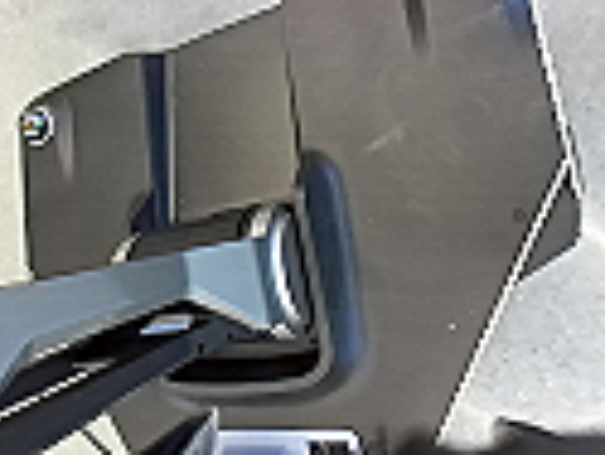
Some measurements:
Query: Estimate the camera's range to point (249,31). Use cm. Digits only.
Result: 53.5
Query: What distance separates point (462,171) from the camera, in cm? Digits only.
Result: 38.6
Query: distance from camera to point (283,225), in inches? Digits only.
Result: 15.0
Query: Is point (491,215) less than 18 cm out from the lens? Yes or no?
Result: no
